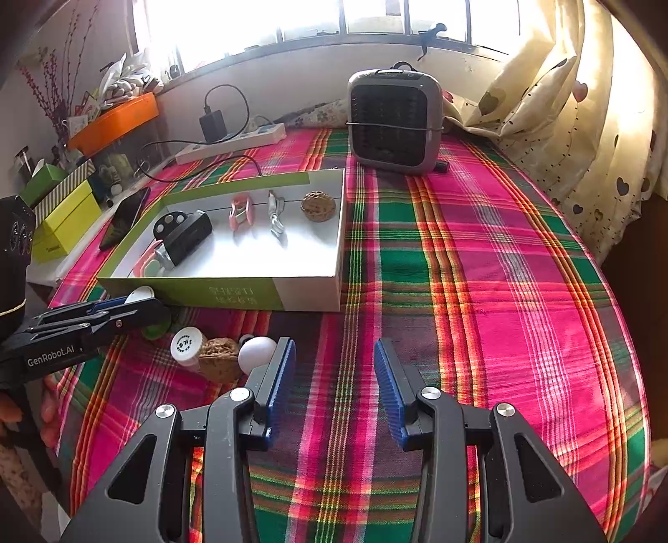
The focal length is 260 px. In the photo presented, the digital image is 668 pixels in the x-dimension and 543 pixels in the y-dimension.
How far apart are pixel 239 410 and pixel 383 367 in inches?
2.28

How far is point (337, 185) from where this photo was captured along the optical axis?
0.249m

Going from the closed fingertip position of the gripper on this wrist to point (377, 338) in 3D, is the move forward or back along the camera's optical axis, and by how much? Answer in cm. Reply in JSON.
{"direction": "forward", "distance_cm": 2.7}

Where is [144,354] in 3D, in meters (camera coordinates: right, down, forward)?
(-0.151, 0.060, 0.160)

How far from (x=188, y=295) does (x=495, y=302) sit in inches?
9.04

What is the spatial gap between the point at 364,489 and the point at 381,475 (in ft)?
0.039

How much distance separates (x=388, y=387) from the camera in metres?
0.089

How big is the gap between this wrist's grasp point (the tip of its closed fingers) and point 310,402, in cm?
3.5

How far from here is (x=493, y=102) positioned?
324 mm

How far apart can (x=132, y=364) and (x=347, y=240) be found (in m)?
0.214

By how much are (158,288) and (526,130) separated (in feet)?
2.006

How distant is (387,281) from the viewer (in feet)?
0.605

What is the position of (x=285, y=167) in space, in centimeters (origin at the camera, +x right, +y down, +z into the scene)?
(-6.7, -16.3, 34.4)

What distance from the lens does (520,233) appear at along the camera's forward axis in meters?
0.208

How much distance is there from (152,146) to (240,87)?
0.292 meters

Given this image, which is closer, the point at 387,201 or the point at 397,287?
the point at 397,287

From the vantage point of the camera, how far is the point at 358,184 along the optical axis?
0.931ft

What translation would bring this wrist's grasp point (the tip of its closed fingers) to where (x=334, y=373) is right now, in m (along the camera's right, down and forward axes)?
(0.000, 0.018, 0.015)

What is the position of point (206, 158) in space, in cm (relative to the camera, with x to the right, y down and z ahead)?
(-26.8, -25.9, 45.6)

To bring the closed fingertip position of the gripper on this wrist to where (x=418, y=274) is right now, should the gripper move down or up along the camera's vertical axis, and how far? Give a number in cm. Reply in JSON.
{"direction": "up", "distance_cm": 4.1}

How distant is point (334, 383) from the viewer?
0.140m

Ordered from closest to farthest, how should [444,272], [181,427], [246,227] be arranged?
[181,427]
[444,272]
[246,227]

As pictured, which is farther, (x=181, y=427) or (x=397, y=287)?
(x=397, y=287)

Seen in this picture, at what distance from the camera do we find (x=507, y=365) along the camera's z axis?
0.424ft

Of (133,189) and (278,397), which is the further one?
(133,189)

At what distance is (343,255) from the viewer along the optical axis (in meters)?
0.208

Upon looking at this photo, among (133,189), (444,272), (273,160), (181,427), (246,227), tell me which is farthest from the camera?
(133,189)
